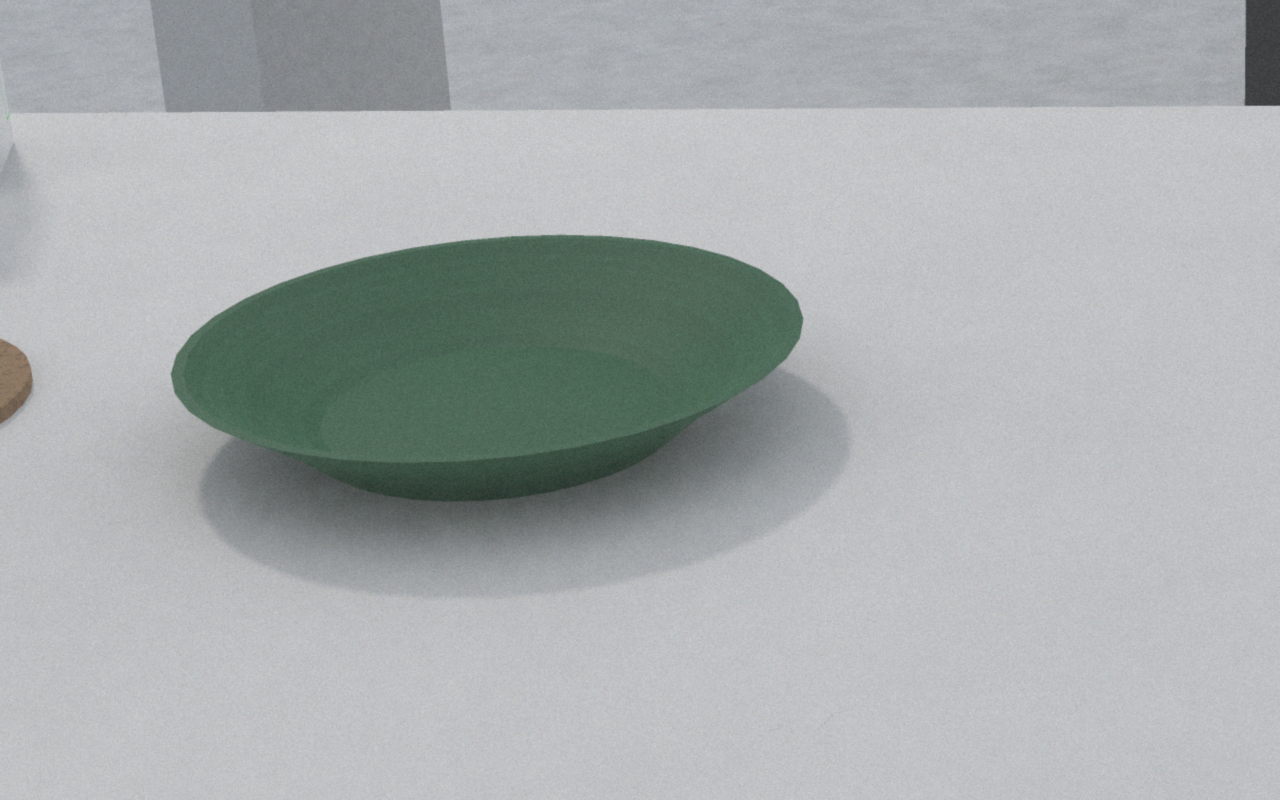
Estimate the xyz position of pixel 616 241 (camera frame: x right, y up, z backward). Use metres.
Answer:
(-0.006, 0.043, -0.733)

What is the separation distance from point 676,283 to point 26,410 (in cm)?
17.3

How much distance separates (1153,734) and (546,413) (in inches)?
8.24

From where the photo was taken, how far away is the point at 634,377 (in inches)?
27.26

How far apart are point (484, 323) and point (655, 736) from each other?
22.1 centimetres

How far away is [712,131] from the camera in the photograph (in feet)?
2.973

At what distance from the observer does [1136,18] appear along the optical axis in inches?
173.96

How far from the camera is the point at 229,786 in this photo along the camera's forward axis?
1.707 feet

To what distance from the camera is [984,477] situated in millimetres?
629

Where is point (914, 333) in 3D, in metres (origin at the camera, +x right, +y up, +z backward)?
(0.072, 0.017, -0.718)

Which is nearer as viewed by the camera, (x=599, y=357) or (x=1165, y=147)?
(x=599, y=357)

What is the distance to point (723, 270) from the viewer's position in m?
0.709

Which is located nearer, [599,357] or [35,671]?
[35,671]

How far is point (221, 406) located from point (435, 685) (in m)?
0.131

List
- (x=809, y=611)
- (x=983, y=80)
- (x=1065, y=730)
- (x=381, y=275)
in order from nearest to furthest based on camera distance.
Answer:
(x=1065, y=730)
(x=809, y=611)
(x=381, y=275)
(x=983, y=80)

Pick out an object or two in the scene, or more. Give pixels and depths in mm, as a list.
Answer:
- plate (488, 361): 711 mm

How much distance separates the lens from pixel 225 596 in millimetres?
599

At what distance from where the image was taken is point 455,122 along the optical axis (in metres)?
0.939
